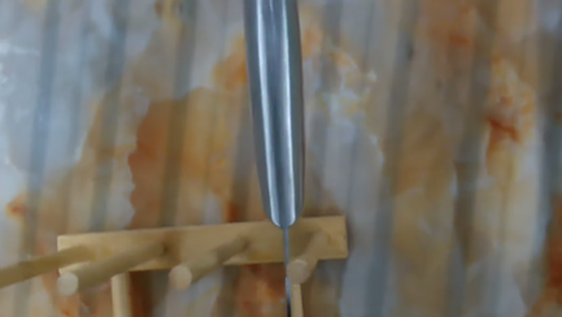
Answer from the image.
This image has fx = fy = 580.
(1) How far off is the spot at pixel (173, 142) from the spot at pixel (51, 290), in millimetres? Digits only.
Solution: 109
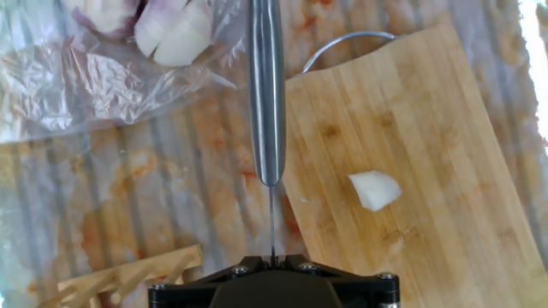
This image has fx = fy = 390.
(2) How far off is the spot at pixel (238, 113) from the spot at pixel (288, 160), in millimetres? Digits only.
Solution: 78
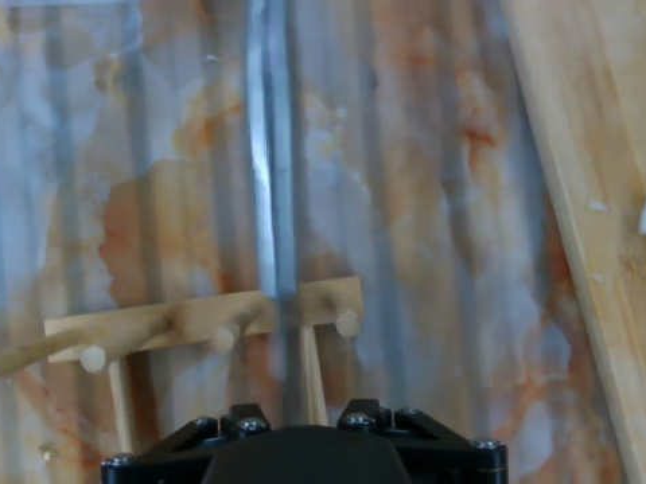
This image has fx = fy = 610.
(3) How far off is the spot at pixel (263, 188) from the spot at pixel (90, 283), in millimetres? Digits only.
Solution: 101
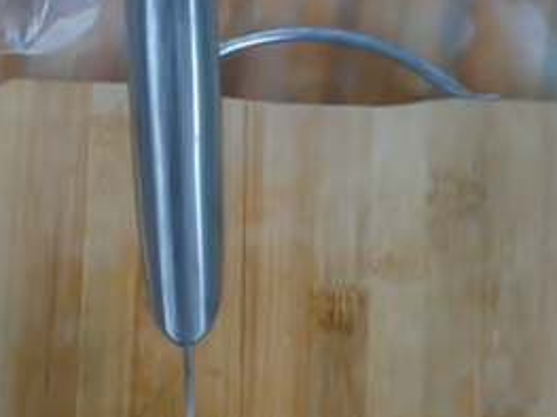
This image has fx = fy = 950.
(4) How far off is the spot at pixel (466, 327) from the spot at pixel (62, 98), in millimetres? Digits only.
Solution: 163
